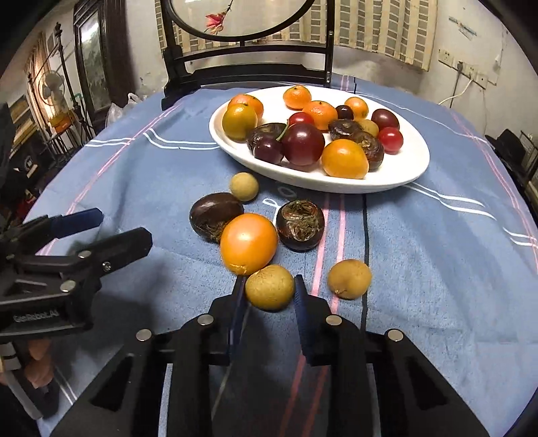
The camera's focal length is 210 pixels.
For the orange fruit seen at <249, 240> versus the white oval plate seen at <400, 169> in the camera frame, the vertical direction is down.
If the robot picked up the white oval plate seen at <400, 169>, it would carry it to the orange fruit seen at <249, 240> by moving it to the left in the frame.
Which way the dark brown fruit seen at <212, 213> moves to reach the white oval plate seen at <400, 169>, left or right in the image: right.
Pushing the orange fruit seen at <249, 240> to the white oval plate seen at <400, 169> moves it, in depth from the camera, farther
